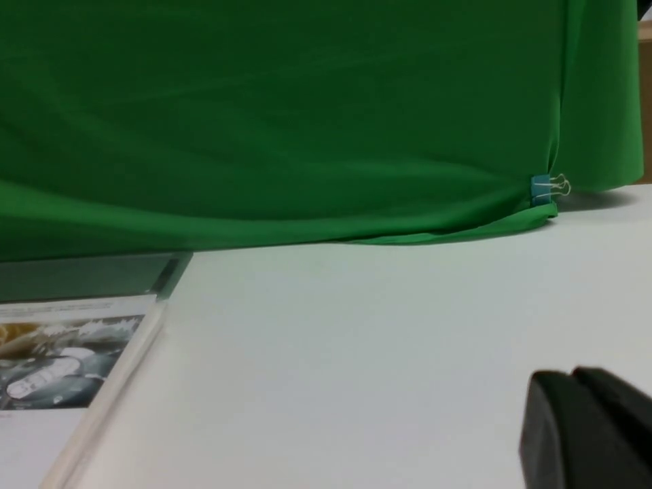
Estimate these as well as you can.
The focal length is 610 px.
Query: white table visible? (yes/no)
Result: Yes.
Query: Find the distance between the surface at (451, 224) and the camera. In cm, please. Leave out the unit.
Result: 60.7
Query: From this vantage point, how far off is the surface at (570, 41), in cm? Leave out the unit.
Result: 53.8
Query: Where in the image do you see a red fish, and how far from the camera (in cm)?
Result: Not in view.
